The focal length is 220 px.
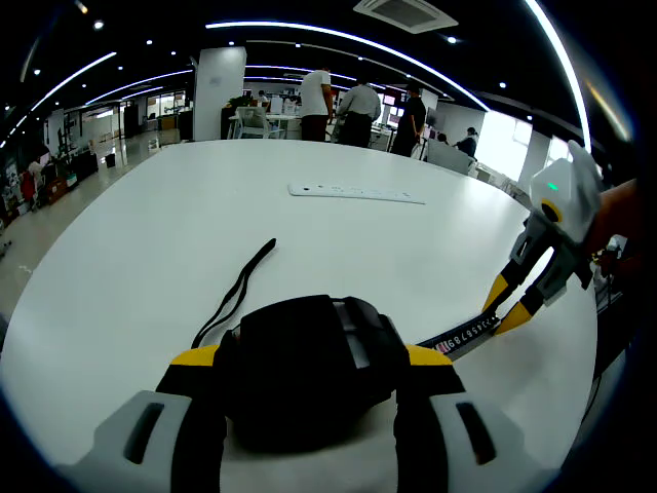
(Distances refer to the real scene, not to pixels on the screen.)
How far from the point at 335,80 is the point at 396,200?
6.668 meters

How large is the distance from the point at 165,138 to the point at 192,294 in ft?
18.895

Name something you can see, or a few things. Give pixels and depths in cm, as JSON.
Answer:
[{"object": "case", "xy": [299, 394], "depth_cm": 5.9}]

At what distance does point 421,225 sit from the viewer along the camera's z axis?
34.0cm

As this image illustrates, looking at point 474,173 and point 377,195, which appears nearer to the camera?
point 377,195

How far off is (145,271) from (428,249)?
352mm

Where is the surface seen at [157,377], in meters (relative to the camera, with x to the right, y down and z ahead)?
(-0.112, 0.087, 0.098)

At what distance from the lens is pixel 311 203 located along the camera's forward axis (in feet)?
1.085

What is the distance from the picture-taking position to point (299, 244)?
0.241 meters

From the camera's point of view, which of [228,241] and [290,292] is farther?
[228,241]

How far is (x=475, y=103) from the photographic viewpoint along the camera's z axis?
3862 mm

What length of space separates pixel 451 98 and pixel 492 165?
8.074 ft

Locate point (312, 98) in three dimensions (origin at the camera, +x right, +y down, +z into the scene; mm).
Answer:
(-88, -1786, 2077)

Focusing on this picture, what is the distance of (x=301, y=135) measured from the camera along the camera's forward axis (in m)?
2.509

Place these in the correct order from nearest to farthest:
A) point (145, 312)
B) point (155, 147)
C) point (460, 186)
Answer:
1. point (145, 312)
2. point (460, 186)
3. point (155, 147)

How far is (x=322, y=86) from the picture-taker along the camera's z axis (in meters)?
2.002

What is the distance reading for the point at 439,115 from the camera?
371.8 centimetres

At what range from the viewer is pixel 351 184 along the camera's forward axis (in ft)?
1.444
